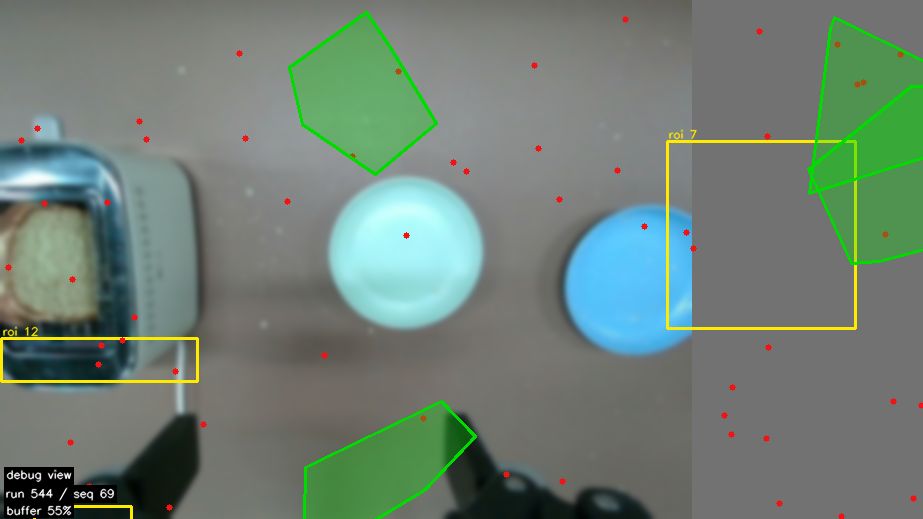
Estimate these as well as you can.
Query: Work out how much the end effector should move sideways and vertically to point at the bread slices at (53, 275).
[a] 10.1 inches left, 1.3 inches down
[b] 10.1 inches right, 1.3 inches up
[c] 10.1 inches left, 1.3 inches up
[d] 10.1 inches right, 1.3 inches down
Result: c
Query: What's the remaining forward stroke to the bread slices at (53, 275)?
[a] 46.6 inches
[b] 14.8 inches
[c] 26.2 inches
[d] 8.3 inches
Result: d
